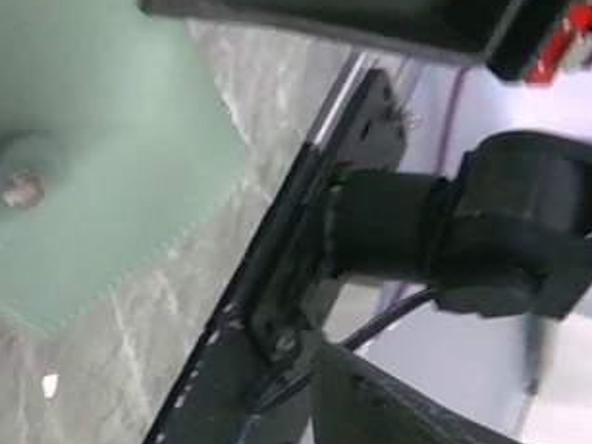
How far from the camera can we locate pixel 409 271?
0.471m

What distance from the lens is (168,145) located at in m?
0.190

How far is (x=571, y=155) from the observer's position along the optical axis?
0.436 metres

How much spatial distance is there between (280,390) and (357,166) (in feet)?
0.457

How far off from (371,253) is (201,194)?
0.921 ft

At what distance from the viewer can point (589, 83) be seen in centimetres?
75.6

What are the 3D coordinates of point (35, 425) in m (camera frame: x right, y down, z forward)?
(-0.104, 0.082, 0.319)

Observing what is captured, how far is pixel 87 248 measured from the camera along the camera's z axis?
187 mm

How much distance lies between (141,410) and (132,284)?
0.061 m

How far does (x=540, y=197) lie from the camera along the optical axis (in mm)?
427

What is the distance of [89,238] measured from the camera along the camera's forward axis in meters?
0.186

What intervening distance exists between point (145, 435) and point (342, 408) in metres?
0.278

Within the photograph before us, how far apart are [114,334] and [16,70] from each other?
22.2cm

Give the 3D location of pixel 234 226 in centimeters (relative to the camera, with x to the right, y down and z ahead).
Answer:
(-3.3, 0.3, 43.2)

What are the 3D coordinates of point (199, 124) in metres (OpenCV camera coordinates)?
(-0.023, -0.023, 0.197)

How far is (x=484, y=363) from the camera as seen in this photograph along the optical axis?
827 mm

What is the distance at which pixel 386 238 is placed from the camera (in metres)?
0.471

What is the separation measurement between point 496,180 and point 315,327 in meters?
0.130
